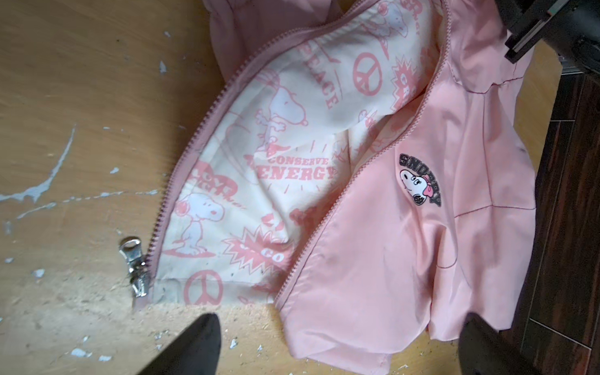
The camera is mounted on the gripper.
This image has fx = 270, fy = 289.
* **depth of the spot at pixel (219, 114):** 172 mm
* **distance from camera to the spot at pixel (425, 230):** 272 mm
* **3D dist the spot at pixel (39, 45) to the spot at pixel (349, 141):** 196 mm
